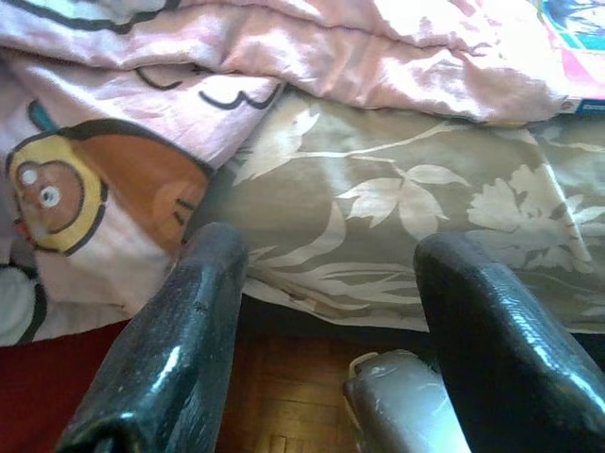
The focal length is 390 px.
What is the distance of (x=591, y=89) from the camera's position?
25.5 cm

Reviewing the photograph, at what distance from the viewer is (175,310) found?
0.202 ft

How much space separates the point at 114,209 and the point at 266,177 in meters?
0.106

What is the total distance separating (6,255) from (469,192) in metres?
0.360

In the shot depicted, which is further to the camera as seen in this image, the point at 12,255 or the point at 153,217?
the point at 12,255

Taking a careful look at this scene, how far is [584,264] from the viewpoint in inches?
11.19

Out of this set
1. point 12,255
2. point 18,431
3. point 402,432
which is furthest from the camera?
point 18,431

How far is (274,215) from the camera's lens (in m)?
0.296

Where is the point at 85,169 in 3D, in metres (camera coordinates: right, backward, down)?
(-0.142, -0.248, -0.038)

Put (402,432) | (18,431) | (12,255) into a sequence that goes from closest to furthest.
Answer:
1. (402,432)
2. (12,255)
3. (18,431)

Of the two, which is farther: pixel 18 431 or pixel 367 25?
pixel 18 431

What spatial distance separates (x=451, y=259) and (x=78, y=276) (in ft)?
0.884

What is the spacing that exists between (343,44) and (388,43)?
33 mm

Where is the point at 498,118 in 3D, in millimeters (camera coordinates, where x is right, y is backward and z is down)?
(134, -254, -74)

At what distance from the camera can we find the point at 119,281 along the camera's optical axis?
0.875 ft

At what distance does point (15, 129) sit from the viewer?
0.825 ft

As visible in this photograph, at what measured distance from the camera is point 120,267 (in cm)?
26.2

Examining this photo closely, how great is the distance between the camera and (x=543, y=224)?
0.267m

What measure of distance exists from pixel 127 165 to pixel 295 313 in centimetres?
27.0

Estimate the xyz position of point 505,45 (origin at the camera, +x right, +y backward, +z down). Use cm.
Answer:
(14.4, -26.5, -12.9)

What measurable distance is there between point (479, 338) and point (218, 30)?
27.4 centimetres

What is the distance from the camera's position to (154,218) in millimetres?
257
